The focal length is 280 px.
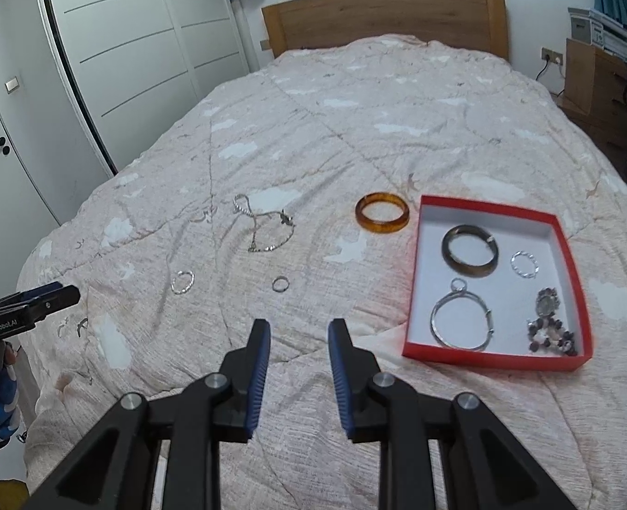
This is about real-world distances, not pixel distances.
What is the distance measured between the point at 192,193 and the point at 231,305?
298 mm

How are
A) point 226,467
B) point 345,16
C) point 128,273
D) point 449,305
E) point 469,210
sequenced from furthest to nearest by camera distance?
point 345,16, point 128,273, point 469,210, point 449,305, point 226,467

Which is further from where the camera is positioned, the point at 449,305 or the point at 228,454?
the point at 449,305

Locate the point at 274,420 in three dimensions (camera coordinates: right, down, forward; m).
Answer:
(-0.032, 0.145, 0.217)

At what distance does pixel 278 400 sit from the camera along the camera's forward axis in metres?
0.231

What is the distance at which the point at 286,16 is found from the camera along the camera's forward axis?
4.537 feet

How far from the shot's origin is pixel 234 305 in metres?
0.321

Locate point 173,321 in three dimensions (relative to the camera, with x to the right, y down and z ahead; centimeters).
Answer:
(-17.8, 8.6, 32.3)

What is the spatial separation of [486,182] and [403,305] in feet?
0.901

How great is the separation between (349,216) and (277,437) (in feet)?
0.933

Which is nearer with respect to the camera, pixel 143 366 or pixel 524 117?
pixel 143 366

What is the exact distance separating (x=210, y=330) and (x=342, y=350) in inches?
9.78

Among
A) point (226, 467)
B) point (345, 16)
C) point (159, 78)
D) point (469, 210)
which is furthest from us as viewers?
point (345, 16)

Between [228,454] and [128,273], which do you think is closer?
[228,454]

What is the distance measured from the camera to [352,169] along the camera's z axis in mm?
465

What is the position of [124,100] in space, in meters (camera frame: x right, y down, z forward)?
(-0.881, -0.730, 0.968)

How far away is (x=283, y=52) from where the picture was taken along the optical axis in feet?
5.203

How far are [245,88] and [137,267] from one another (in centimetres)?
101.8

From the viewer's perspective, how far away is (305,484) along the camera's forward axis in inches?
6.81

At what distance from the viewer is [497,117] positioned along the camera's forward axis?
1.939 ft

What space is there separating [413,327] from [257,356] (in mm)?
214

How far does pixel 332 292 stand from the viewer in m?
0.307

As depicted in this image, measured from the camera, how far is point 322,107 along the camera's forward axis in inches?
29.10
